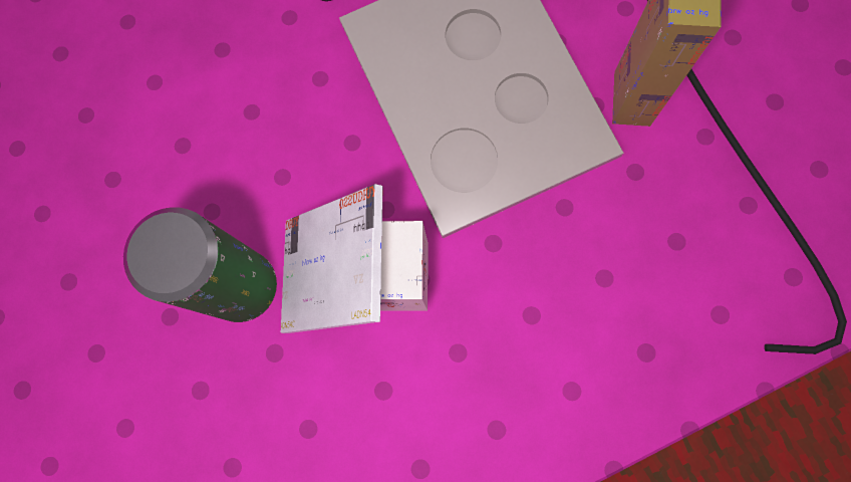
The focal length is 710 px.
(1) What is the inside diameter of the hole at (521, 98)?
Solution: 4 centimeters
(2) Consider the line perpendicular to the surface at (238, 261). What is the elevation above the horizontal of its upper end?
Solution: 0°
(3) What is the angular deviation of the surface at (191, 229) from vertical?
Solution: 90°
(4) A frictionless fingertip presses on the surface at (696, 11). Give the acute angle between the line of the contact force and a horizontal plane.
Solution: 90°
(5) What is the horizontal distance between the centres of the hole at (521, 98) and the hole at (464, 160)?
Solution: 6 centimeters
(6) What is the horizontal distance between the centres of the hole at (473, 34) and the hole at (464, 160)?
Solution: 10 centimeters
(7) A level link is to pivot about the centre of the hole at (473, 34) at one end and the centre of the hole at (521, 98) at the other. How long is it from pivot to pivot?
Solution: 6 centimeters
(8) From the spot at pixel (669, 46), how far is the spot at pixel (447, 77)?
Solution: 18 centimeters
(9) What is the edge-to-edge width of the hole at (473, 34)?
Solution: 4 centimeters
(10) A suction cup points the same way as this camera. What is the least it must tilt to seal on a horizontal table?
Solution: 12°
